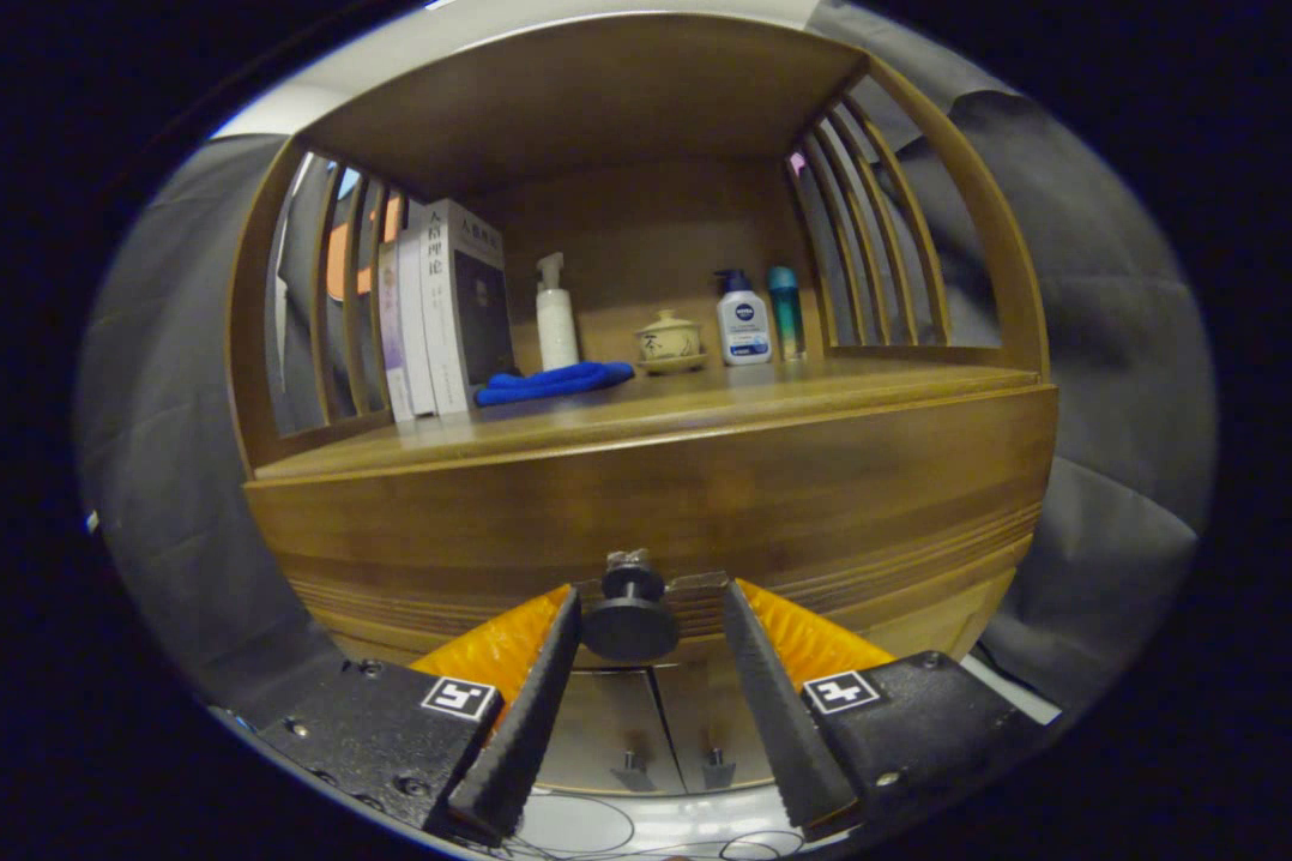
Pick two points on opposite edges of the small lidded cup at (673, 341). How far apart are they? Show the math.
Actual size: about 8.0 cm
Edges: (638, 346), (700, 338)
Size in pixels = sqrt((700 - 638)^2 + (346 - 338)^2) = 63 px
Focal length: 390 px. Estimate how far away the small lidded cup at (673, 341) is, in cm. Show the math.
Depth = focal length * actual size / size in pixels = 390 * 8.0 / 63 = 49.5 cm
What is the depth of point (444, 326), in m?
0.351
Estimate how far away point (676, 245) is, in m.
0.514
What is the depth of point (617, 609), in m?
0.122
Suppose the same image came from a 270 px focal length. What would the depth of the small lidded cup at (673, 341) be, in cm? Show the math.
Depth = focal length * actual size / size in pixels = 270 * 8.0 / 63 = 34.3 cm
